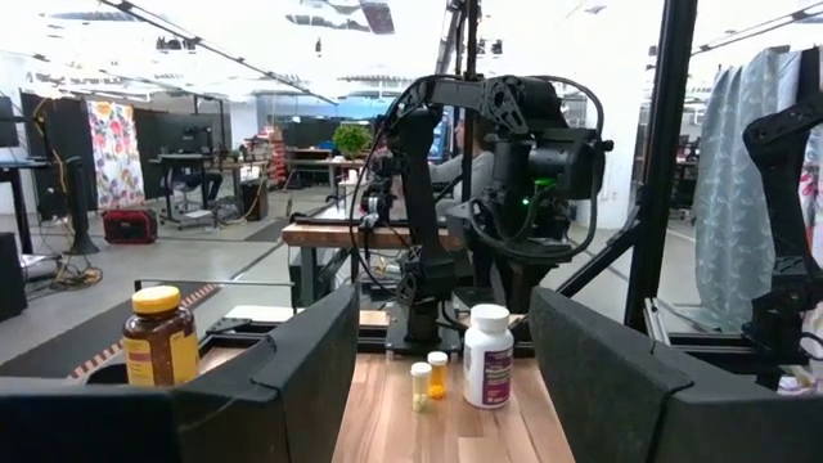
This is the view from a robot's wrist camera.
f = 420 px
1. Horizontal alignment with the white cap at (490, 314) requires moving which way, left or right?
I'd say right.
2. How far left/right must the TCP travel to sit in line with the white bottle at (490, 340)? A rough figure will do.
9 cm right, more or less.
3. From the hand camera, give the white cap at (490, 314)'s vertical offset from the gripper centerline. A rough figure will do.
Target offset 22 cm down.
